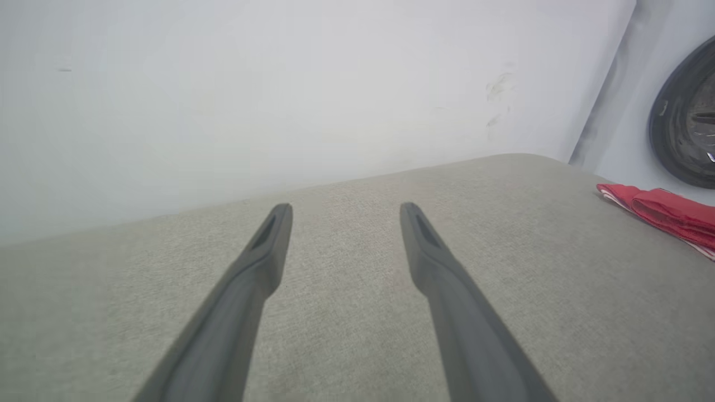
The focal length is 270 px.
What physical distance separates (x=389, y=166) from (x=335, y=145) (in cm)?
15.1

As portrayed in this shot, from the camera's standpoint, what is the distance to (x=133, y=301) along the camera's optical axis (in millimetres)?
213

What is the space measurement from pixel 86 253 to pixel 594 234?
22.13 inches

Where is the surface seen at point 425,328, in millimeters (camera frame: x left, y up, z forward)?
(-52, -101, 202)

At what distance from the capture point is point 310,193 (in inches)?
15.33

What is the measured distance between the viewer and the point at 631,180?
84.4 centimetres

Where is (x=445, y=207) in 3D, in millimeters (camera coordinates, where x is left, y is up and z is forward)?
(-116, -20, 356)

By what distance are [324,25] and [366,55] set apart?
0.09m

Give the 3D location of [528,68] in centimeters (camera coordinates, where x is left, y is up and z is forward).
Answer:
(-44.6, 32.0, 69.7)

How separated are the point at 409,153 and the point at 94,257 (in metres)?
0.58

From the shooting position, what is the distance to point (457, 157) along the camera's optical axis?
0.73 metres

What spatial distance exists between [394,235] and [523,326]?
0.455 ft

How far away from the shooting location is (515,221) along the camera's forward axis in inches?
13.01

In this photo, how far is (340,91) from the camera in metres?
0.52

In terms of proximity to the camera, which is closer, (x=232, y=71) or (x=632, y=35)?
(x=232, y=71)

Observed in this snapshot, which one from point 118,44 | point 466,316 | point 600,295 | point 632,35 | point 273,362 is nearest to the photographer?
point 466,316

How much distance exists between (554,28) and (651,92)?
37.5 centimetres

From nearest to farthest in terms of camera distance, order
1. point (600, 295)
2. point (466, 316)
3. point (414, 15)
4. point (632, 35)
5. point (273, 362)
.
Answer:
1. point (466, 316)
2. point (273, 362)
3. point (600, 295)
4. point (414, 15)
5. point (632, 35)

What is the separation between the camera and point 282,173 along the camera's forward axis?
1.792 feet

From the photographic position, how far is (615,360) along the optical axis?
185mm

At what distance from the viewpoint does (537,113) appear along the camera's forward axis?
0.79m

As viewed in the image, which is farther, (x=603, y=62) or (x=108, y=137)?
(x=603, y=62)

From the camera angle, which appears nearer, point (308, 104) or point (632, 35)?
point (308, 104)
